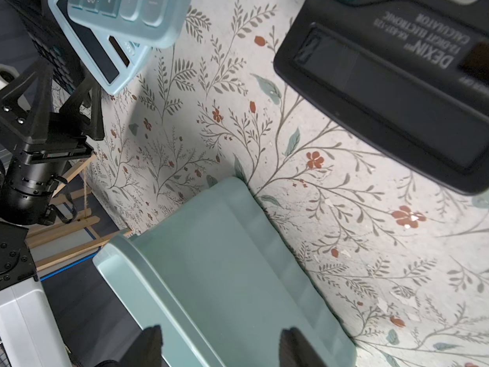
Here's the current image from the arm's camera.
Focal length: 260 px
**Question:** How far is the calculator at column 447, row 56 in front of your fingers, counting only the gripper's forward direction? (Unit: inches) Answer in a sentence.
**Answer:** Ignoring sideways offset, the calculator at column 447, row 56 is ahead of the fingertips along the approach axis by 2.6 inches.

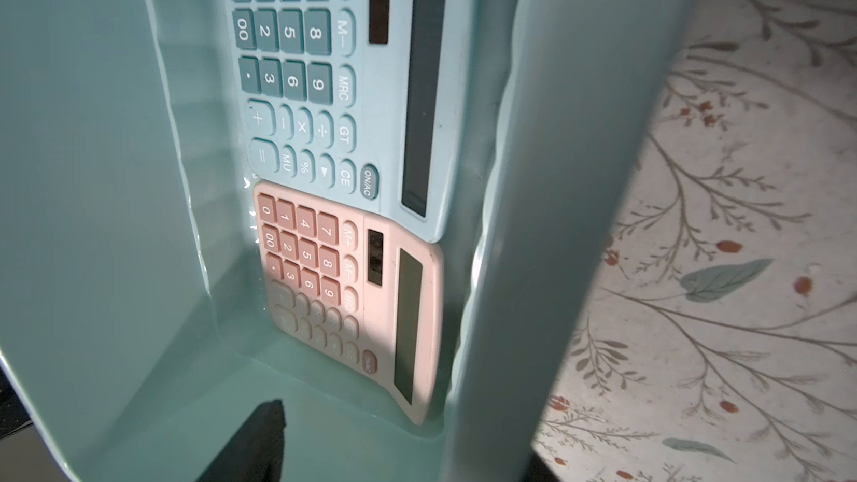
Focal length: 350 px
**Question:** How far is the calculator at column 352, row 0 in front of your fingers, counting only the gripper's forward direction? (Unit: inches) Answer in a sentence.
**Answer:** Ignoring sideways offset, the calculator at column 352, row 0 is ahead of the fingertips along the approach axis by 4.9 inches.

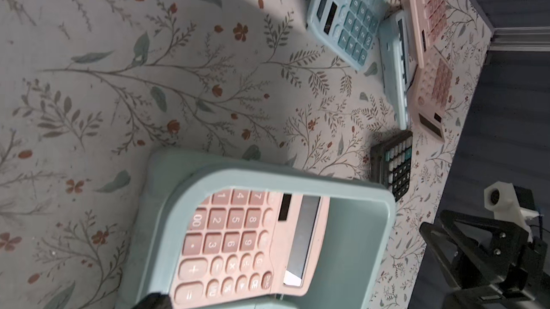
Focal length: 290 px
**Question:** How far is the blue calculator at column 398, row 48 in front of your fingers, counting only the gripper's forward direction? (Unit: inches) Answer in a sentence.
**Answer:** Ignoring sideways offset, the blue calculator at column 398, row 48 is ahead of the fingertips along the approach axis by 11.1 inches.

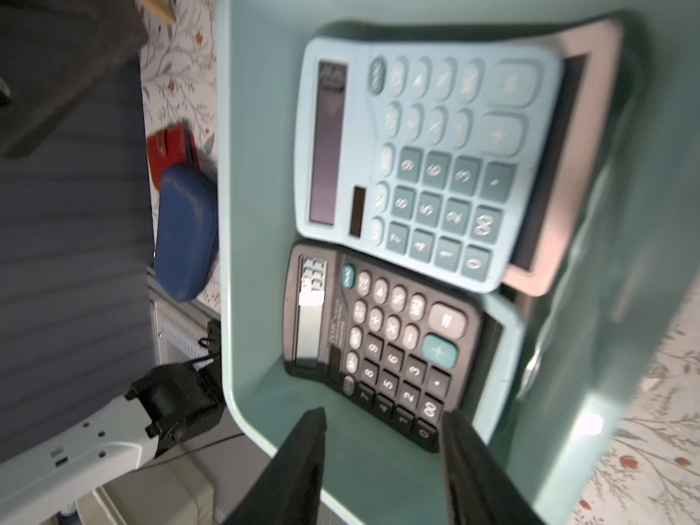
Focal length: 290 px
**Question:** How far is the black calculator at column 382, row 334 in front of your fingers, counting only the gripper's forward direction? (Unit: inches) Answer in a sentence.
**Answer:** Ignoring sideways offset, the black calculator at column 382, row 334 is ahead of the fingertips along the approach axis by 4.2 inches.

